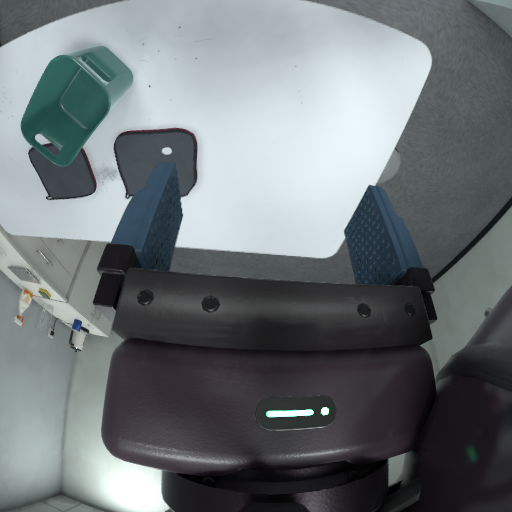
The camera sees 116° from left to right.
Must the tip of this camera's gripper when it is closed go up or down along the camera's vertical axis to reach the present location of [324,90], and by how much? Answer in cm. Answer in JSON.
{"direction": "up", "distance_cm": 26.1}

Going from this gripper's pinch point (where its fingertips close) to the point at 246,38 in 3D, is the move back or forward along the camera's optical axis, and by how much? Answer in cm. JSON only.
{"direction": "forward", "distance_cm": 16.7}

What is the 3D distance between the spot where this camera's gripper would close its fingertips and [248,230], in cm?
56.1

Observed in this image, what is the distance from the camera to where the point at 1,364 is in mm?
1008

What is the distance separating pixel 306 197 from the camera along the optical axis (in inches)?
22.94

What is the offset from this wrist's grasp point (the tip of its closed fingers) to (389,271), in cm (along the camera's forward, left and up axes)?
(-3.2, -4.8, -3.6)

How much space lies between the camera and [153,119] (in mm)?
412

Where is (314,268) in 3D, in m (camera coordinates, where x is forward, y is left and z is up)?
(2.563, -0.605, -0.129)

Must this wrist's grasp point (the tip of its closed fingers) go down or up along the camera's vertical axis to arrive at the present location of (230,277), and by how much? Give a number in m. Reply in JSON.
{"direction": "down", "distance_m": 0.036}

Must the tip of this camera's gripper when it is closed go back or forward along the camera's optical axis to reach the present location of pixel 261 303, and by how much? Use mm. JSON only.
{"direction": "back", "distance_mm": 62}

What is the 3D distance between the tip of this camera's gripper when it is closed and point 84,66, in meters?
0.348

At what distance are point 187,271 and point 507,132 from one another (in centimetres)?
325.0

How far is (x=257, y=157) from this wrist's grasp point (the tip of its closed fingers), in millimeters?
406

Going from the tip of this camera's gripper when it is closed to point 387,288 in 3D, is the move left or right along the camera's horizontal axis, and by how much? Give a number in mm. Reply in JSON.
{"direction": "right", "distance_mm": 34}

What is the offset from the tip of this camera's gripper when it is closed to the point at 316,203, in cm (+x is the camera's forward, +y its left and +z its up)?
(47.0, -14.0, 9.9)

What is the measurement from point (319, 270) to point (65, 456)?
3.347m

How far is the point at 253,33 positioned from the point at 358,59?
17.8cm

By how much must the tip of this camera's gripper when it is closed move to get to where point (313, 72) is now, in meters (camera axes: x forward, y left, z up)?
(0.212, -0.089, 0.279)

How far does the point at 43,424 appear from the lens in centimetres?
130.3

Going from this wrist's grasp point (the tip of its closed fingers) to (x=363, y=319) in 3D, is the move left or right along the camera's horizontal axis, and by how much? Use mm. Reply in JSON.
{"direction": "right", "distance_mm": 23}
